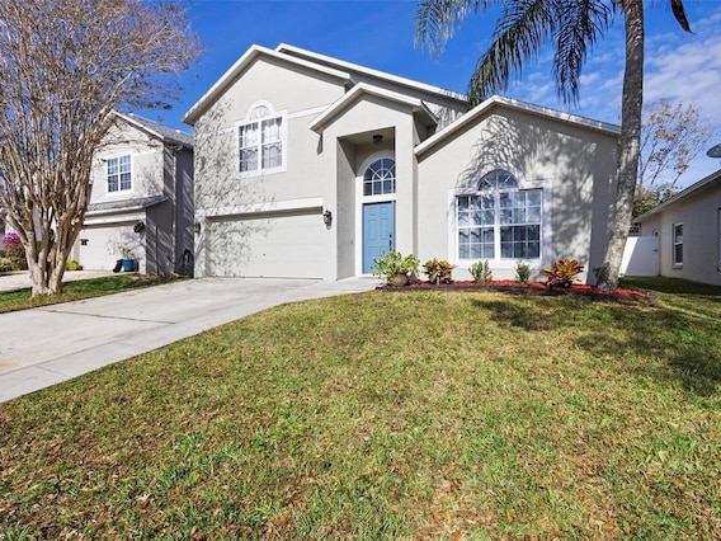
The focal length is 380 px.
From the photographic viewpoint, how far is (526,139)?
9.62 m

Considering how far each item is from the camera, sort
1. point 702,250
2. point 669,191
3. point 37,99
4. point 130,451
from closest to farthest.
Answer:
1. point 130,451
2. point 37,99
3. point 702,250
4. point 669,191

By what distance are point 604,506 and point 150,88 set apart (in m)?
12.8

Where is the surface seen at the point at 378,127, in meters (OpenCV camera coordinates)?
(0.51, -3.96, 10.67)

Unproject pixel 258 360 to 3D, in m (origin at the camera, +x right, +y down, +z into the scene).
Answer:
(-1.28, 1.12, 4.78)

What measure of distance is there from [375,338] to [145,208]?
1418 centimetres

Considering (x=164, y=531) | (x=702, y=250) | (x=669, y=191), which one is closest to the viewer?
(x=164, y=531)

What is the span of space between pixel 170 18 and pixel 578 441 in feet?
41.7

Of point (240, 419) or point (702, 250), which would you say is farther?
point (702, 250)

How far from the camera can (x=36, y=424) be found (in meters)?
3.41

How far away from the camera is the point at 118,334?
20.5 ft

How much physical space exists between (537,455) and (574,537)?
705 mm

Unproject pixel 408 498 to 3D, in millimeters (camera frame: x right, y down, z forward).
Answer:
(306, 1471, 2476)

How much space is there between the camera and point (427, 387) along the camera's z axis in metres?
3.89

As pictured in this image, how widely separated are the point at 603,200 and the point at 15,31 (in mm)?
13768

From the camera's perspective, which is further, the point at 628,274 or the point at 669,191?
the point at 669,191

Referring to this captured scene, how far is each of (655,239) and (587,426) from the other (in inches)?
752

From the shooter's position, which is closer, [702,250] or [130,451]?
[130,451]

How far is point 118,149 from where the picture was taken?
1738 cm

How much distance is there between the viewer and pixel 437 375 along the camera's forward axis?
163 inches

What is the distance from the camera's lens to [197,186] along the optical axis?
47.3 ft

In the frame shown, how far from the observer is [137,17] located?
965 centimetres

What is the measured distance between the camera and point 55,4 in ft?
27.6
